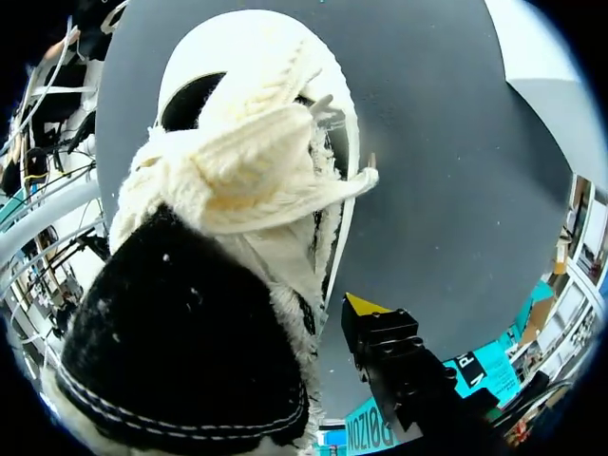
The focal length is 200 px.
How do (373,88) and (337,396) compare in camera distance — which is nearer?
(373,88)

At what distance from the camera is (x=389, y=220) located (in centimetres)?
12.7

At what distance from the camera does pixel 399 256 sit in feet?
0.455

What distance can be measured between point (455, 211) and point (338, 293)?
0.114 meters

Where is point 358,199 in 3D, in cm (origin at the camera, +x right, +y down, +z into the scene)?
(3.3, -1.6, 12.2)

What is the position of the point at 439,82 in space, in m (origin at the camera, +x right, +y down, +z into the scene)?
(0.089, -0.096, 0.085)

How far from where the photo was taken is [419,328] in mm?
178

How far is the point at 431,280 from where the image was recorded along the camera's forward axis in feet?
0.489

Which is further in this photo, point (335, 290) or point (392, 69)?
point (335, 290)

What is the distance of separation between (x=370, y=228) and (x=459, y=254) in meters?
0.096

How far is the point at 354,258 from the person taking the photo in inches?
5.48

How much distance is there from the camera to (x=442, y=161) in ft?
0.354

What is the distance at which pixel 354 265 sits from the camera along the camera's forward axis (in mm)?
141

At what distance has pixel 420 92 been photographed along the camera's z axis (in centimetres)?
9.0

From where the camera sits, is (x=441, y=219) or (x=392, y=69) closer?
(x=392, y=69)

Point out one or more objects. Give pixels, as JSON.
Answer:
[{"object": "shoe", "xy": [238, 190]}]

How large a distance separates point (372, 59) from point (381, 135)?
0.166 ft
